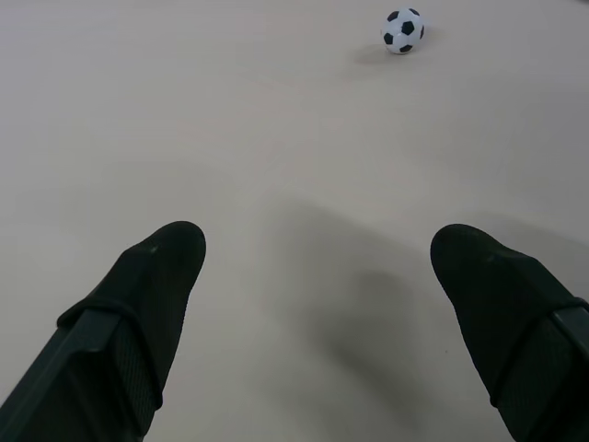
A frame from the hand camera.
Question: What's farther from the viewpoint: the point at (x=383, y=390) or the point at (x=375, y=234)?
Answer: The point at (x=375, y=234)

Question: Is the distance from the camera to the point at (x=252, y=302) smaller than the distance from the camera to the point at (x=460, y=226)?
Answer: No

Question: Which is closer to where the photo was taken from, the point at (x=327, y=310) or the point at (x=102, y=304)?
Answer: The point at (x=102, y=304)

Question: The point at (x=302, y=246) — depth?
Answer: 0.135 metres

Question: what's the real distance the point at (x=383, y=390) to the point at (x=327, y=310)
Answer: 0.029 metres

